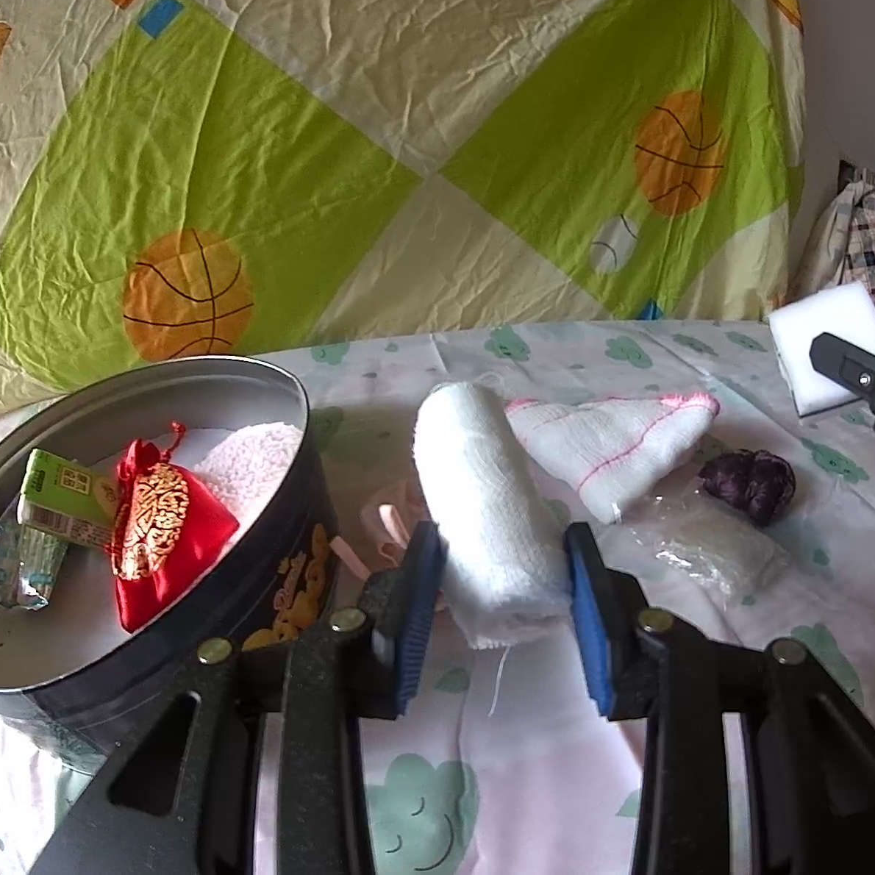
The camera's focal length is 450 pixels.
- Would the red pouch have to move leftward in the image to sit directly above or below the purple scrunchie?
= no
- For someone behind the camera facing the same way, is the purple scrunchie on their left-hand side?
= no
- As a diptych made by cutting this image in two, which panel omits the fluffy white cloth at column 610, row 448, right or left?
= left
